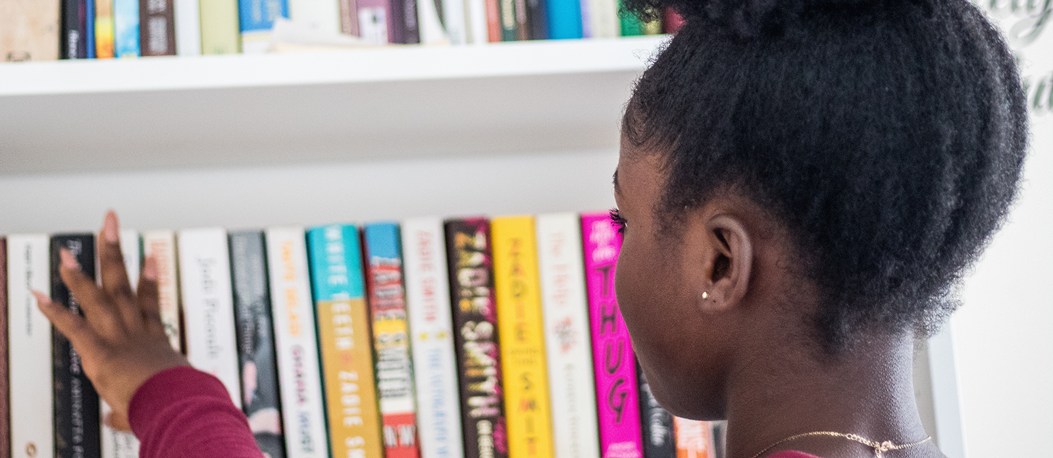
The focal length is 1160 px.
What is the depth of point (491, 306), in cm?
93.2
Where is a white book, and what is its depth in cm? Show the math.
Location: (208, 305)
Edge pixels: (198, 229), (234, 403)
Size in the image = sqrt((234 - 198)**2 + (403 - 229)**2) = 178 px
Real size ~ 14.0 cm
Depth = focal length * real size / size in the image = 1160 * 14.0 / 178 = 91.2 cm
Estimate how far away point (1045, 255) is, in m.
1.063
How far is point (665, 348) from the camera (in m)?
0.750
